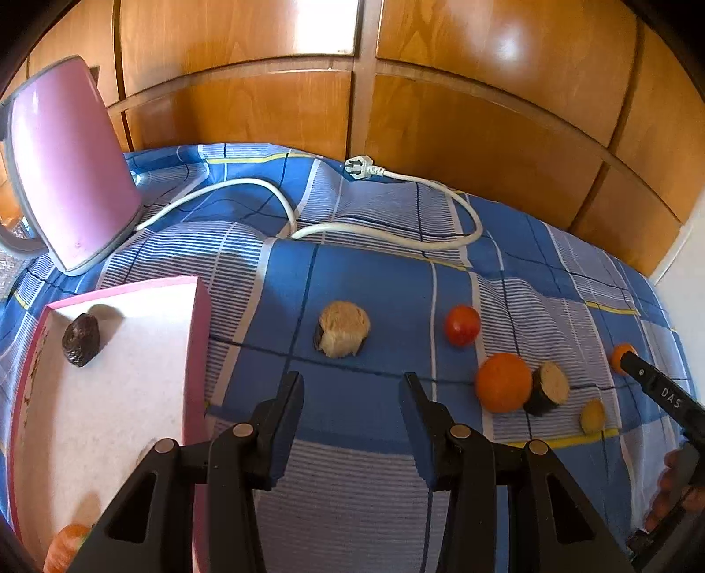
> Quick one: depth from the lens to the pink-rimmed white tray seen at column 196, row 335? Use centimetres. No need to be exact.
Maybe 14 cm.
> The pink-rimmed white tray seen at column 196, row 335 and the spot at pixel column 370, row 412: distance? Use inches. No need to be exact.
Roughly 4 in.
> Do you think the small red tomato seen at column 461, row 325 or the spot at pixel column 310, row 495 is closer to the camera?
Closer: the spot at pixel column 310, row 495
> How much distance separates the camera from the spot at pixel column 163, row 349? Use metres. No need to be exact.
Maybe 0.15 m.
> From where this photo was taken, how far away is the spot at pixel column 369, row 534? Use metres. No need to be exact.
It's 0.10 m away.
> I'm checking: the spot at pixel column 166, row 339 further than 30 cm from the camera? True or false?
false
